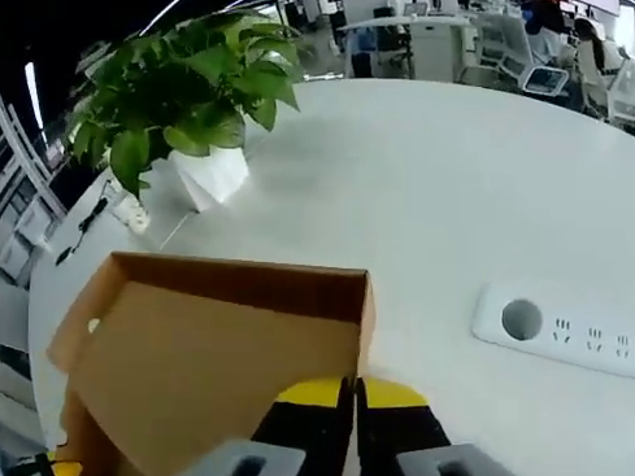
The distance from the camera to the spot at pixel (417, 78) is 97.5 in.
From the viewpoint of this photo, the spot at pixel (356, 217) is 12.7 in away.
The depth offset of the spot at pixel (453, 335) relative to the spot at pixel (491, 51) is -54.6 in.
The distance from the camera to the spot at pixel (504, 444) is 4.9 in.
